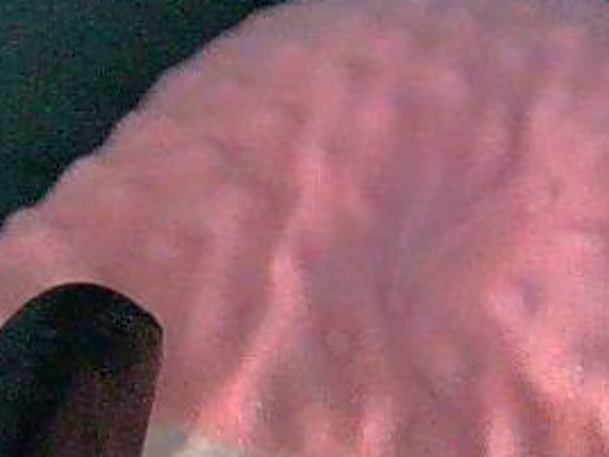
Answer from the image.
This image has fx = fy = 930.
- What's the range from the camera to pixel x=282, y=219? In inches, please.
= 8.1
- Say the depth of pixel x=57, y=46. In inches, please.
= 11.8
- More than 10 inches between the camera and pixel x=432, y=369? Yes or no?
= no
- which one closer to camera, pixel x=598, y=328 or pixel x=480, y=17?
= pixel x=598, y=328
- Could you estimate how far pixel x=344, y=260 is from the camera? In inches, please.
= 7.8
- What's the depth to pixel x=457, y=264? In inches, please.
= 7.9
